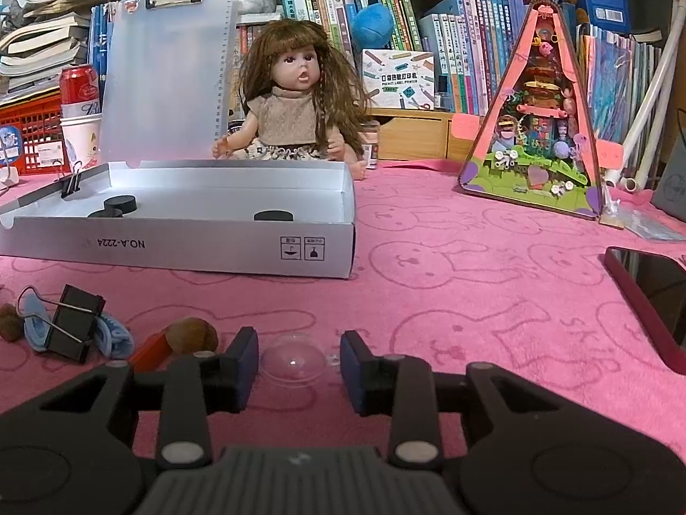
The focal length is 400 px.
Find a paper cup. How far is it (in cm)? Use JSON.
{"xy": [83, 130], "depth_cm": 55.8}
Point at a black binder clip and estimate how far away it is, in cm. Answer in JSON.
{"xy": [74, 321], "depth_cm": 16.4}
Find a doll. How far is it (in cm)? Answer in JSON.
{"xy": [304, 95], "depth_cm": 53.7}
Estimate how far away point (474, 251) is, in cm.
29.4
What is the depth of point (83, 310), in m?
0.167
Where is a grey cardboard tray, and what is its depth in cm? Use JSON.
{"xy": [220, 229], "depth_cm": 24.1}
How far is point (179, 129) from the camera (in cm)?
57.0
